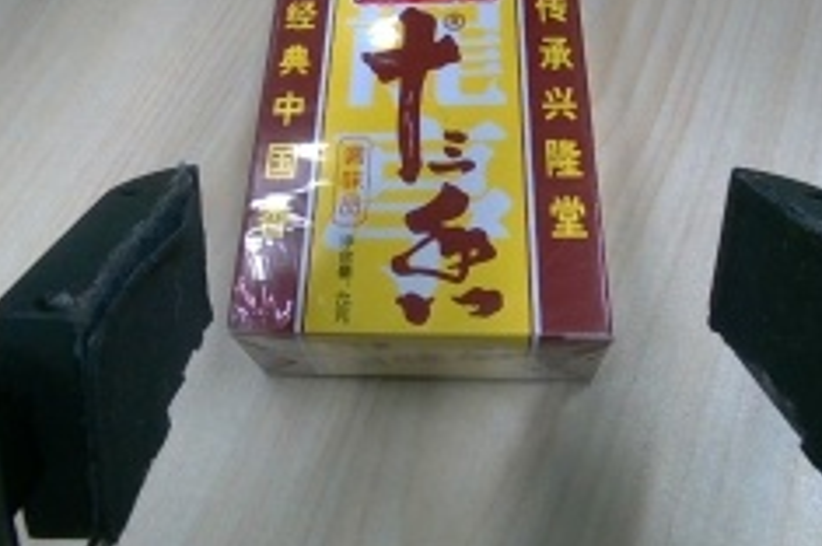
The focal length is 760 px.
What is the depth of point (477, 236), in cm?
12.0
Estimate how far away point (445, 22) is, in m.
0.14
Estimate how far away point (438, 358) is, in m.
0.12
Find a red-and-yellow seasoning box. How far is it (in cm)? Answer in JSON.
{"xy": [424, 264], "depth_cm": 11.9}
